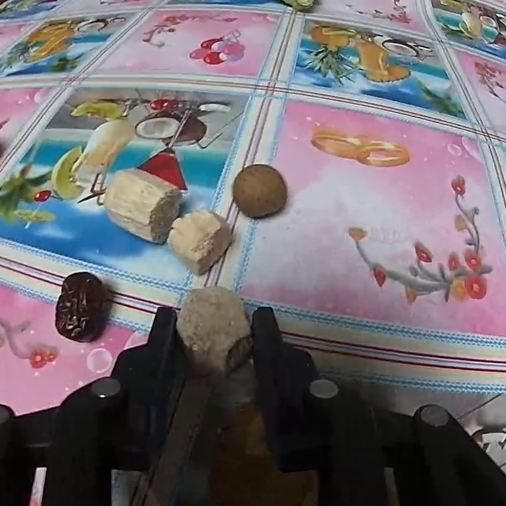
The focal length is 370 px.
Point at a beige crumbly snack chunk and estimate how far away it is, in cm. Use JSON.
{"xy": [214, 325], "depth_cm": 11.3}
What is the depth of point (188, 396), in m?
0.12
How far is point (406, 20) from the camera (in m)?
0.30
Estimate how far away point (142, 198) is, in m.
0.14
